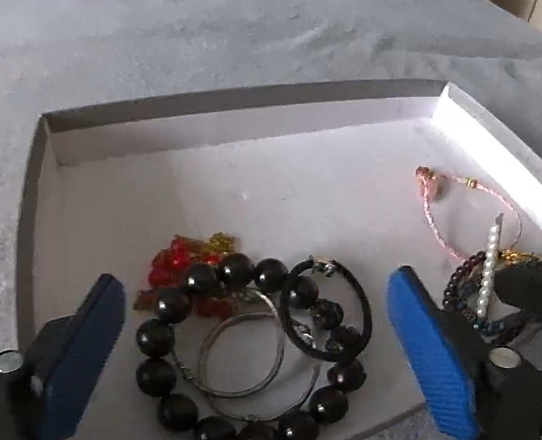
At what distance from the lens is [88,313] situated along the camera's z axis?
3.48 inches

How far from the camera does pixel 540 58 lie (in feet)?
1.790

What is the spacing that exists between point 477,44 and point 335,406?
1.930 feet

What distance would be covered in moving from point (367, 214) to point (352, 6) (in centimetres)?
45.2

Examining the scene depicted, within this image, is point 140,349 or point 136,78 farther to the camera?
point 136,78

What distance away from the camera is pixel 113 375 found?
0.466 feet

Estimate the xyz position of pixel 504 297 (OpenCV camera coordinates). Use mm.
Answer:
(99, 35, 153)

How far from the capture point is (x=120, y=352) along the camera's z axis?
0.491 feet

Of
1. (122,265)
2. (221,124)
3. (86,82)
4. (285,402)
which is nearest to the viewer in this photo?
(285,402)

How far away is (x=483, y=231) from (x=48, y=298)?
9.23 inches

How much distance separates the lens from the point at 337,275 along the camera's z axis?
0.194 meters

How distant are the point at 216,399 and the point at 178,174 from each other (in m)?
0.129

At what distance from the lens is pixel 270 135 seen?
260 millimetres

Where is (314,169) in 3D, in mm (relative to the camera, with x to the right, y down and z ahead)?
(26, -30, 245)

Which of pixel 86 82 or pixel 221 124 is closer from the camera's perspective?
pixel 221 124

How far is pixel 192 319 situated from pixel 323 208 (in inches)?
3.84

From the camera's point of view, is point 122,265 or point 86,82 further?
point 86,82

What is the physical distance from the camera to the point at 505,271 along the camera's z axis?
0.152 meters

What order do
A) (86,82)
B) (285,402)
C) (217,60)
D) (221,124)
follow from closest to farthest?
(285,402) → (221,124) → (86,82) → (217,60)

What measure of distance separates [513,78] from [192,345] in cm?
50.4

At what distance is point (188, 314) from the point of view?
15.2cm

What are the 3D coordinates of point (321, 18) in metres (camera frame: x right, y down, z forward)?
(0.067, -0.253, 0.474)

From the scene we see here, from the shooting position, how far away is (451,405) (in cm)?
7.3
